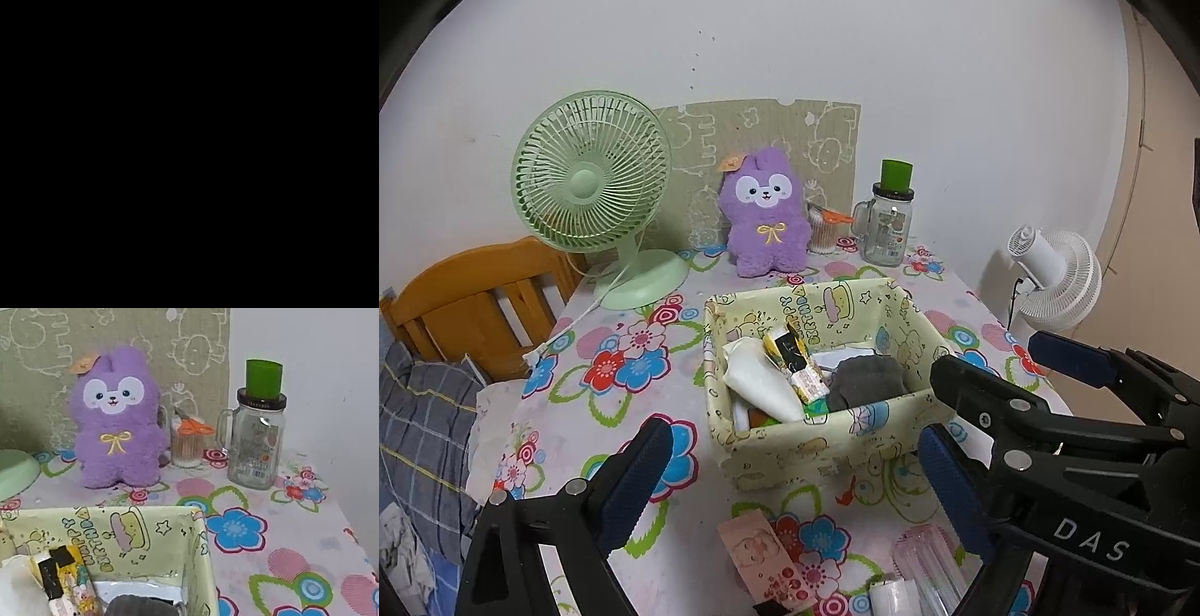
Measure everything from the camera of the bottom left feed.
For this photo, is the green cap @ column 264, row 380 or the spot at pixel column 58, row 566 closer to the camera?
the spot at pixel column 58, row 566

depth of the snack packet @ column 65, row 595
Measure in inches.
9.5in

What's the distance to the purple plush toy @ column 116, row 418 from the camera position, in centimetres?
48.2cm

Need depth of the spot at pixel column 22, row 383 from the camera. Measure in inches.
21.9in

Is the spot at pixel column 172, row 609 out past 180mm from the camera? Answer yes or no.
yes

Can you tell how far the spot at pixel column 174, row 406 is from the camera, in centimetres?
60.1cm

